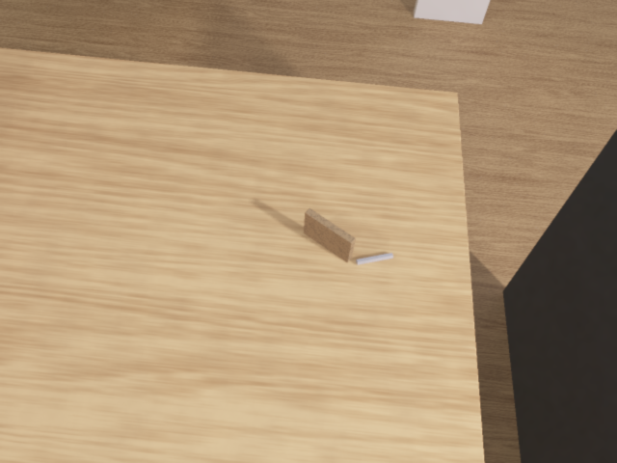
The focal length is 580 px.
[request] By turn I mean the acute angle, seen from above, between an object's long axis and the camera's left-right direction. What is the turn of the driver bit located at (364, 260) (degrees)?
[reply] 14 degrees
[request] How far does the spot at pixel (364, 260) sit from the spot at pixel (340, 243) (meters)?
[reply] 0.05m
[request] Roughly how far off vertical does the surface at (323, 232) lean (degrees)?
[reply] 0 degrees
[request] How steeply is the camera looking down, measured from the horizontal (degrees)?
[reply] 57 degrees
